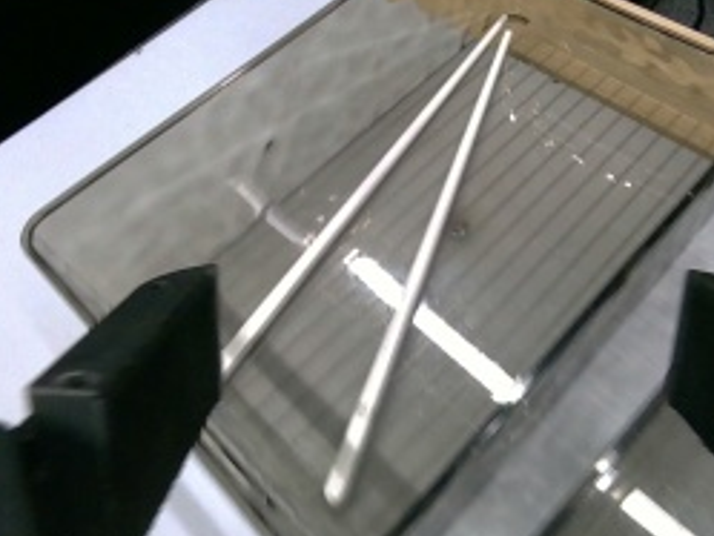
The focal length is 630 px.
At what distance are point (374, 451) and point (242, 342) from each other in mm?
69

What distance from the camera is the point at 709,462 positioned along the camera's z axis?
20.7cm

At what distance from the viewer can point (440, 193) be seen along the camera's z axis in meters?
0.28

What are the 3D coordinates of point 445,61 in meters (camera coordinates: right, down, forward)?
(0.046, -0.107, 0.320)

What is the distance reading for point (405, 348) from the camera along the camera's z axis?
24.6cm

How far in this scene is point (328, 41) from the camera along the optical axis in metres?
0.26

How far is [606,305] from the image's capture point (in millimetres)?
170

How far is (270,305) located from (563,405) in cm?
12.1

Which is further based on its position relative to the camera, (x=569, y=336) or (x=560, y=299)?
(x=560, y=299)

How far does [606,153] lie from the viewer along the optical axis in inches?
10.97

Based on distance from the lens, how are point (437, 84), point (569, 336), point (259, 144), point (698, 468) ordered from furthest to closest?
point (437, 84), point (259, 144), point (698, 468), point (569, 336)

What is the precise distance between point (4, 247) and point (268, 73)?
16.3 cm

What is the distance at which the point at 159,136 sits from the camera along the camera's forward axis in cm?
22.4

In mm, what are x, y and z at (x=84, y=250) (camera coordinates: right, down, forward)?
(-98, -6, 229)

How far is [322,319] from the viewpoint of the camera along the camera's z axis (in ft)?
0.85

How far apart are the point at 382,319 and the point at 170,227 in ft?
0.31

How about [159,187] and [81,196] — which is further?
[159,187]

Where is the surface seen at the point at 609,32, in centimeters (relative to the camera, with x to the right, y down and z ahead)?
(12.3, -11.5, 29.6)

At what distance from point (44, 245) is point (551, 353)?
0.16 meters

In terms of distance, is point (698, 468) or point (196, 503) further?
point (196, 503)

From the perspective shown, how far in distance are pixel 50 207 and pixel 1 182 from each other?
14.7 centimetres

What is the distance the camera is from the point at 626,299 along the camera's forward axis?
200 mm

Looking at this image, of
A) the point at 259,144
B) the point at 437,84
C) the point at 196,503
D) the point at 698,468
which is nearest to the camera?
the point at 698,468
